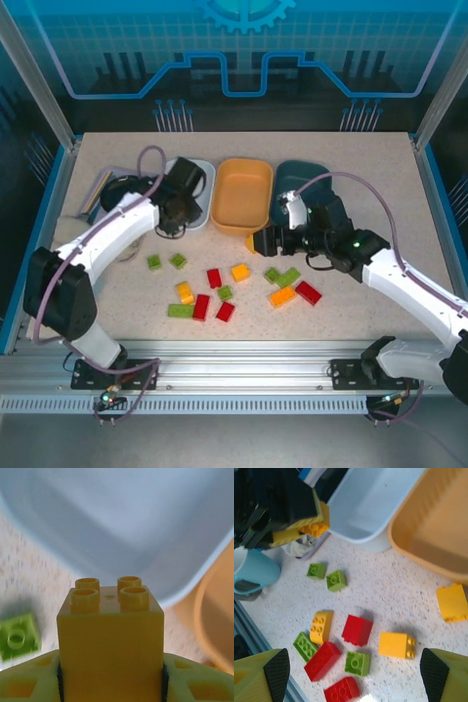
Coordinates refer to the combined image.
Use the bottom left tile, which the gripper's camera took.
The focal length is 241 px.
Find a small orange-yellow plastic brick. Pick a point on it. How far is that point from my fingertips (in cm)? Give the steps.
Where the fingertips would meet: pixel (113, 665), depth ≈ 9.3 cm
Small orange-yellow plastic brick: pixel (110, 638), depth ≈ 7.6 cm
Forward = object depth - fingertip depth = 7.6 - 9.3 = -1.7 cm
Right of the fingertips ≈ -0.1 cm
Down from the fingertips ≈ -1.5 cm
Distance = sqrt(forward^2 + right^2 + down^2) = sqrt((-1.7)^2 + (-0.1)^2 + (-1.5)^2) = 2.3 cm
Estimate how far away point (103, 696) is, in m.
0.078
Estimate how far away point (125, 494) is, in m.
0.219
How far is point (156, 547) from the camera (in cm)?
22.9
